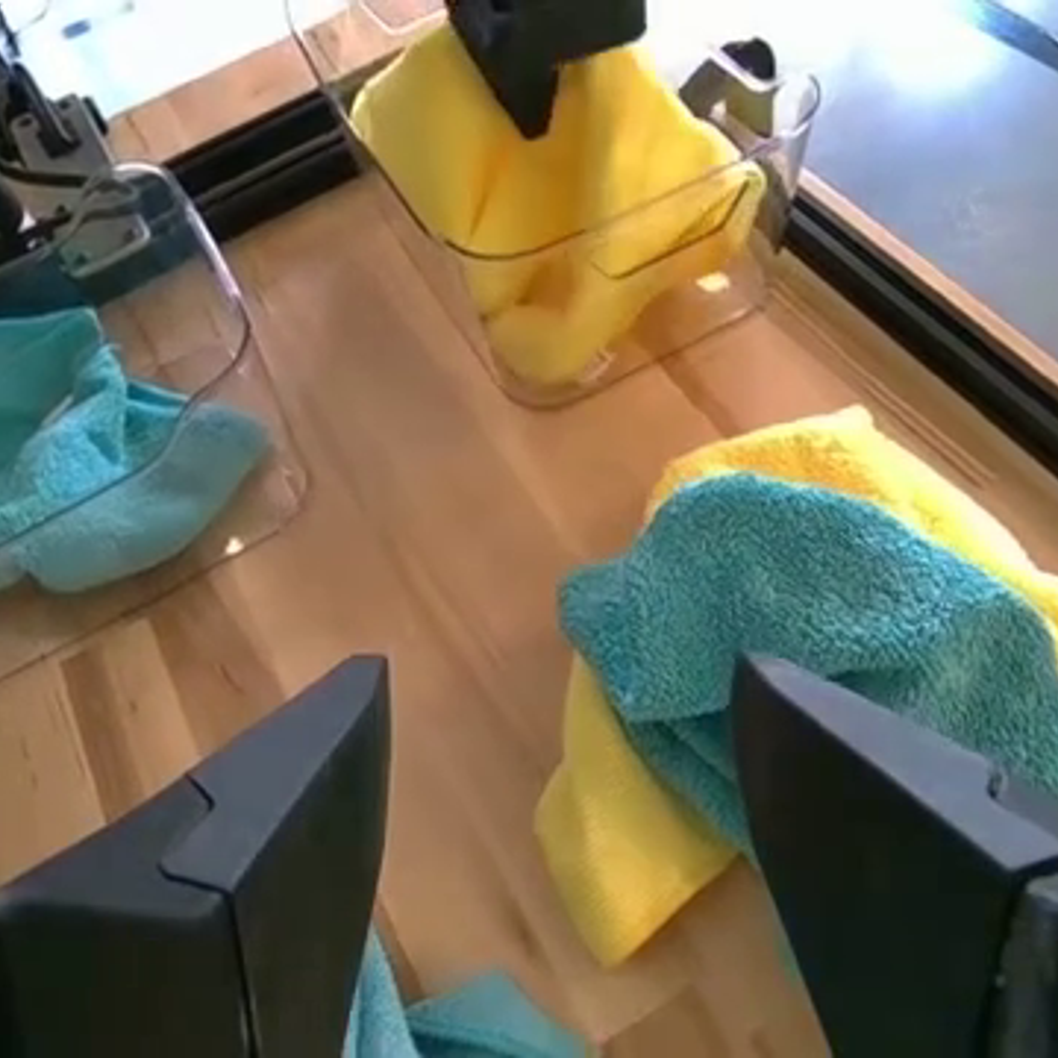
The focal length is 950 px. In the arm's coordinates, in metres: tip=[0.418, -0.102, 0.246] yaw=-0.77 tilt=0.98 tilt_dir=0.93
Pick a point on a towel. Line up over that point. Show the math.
Towel: pixel (542, 207)
Spot straight below the gripper: (665, 1012)
Offset right in the picture: about -0.016 m
Offset up in the picture: about 0.307 m
Picture right, in the arm's axes = (cos(yaw), sin(yaw)) = (cos(-0.77), sin(-0.77)) = (0.718, -0.696)
Picture up, in the arm's axes = (-sin(yaw), cos(yaw)) = (0.696, 0.718)
Move = offset right * picture right + offset up * picture up = -0.016 * (0.718, -0.696) + 0.307 * (0.696, 0.718) = (0.202, 0.232) m
Goal = tip + move = (0.418, -0.102) + (0.202, 0.232) = (0.620, 0.130) m
Distance to move = sqrt(0.202^2 + 0.232^2) = 0.308 m
Lined up before moving (within 0.02 m)? 0.308 >= 0.02, so no
